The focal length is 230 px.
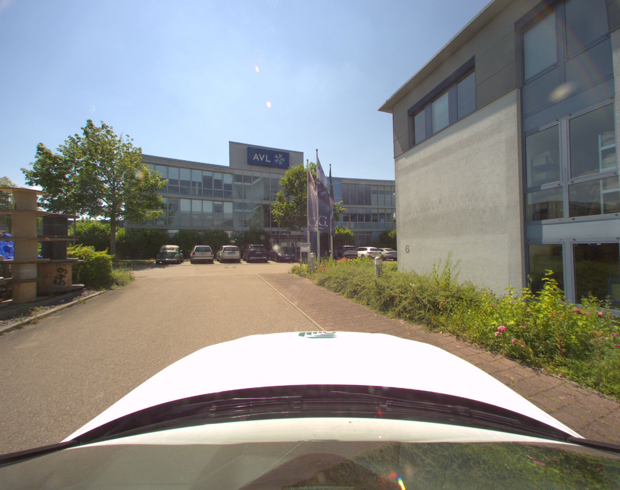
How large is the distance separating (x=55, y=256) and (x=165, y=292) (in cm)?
306

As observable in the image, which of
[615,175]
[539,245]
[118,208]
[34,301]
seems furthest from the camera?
[118,208]

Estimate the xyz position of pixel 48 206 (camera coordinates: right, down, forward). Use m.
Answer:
(-17.65, -2.44, 15.43)

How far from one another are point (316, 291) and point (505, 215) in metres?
6.49

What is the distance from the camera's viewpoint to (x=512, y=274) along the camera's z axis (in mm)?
7234

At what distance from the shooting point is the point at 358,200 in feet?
117

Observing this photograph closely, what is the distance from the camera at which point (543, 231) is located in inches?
260

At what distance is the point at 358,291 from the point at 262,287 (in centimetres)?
362

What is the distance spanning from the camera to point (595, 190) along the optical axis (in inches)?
228

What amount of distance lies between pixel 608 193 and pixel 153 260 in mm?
26111

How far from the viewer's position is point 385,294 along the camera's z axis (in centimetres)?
537

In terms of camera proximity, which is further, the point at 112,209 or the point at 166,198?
the point at 166,198

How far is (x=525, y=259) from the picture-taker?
7.01m

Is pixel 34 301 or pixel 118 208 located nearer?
pixel 34 301

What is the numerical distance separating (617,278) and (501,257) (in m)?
2.40

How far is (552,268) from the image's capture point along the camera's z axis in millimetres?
6965

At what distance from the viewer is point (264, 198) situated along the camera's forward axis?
34208 mm

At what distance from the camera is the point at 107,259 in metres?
8.30

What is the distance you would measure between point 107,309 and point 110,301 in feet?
3.20

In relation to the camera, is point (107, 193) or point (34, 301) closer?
point (34, 301)

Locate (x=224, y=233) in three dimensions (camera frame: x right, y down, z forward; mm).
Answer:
(-9856, -1096, 25471)

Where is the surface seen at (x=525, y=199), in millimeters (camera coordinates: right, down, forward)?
(6538, -1350, 7171)

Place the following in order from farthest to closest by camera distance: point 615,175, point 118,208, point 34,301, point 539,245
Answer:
point 118,208 → point 539,245 → point 34,301 → point 615,175
